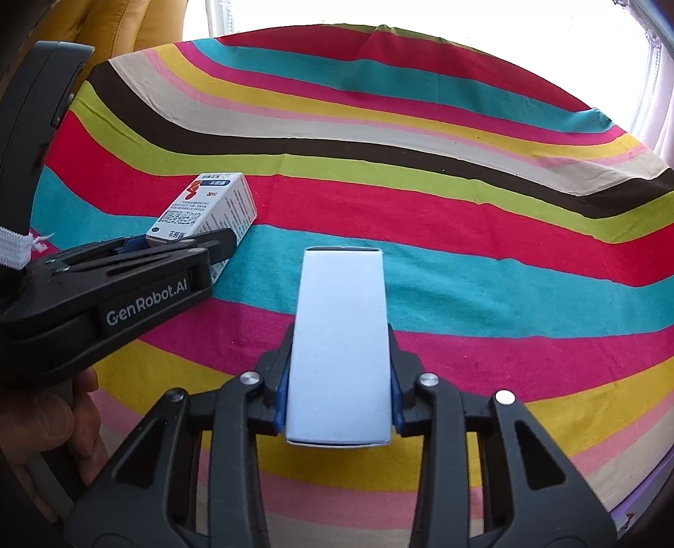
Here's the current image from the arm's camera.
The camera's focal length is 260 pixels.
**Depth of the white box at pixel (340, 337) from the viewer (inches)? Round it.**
4 in

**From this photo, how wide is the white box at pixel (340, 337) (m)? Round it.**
0.03 m

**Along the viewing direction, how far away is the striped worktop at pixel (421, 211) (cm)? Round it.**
20 cm

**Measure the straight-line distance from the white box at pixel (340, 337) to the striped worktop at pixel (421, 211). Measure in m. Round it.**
0.14 m

